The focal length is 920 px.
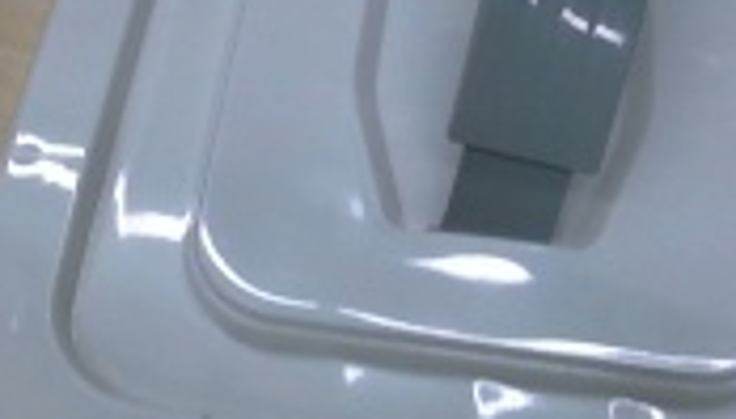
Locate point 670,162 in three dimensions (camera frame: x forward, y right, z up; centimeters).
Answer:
(17.4, 5.5, 0.8)

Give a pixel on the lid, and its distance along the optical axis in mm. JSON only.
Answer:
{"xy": [497, 162], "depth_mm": 154}

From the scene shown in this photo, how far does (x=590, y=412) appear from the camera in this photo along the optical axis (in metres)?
0.144

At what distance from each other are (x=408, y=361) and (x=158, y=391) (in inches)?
1.56

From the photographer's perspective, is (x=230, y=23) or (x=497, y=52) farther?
(x=230, y=23)

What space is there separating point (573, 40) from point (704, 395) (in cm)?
5.8

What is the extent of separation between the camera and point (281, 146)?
17.3 centimetres

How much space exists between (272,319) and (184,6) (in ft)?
0.251

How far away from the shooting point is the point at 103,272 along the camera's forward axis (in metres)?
0.153

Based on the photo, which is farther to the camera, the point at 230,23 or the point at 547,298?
the point at 230,23

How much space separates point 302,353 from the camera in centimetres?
14.7

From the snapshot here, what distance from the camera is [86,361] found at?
141mm

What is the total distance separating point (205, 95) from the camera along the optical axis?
17.8 centimetres

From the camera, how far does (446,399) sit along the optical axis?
0.144 meters

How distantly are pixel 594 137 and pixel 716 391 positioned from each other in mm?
43

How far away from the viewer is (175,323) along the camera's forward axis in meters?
0.149

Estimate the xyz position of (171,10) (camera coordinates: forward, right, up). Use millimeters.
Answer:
(189, -41, 41)

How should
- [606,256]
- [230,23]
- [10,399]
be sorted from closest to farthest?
[10,399], [606,256], [230,23]
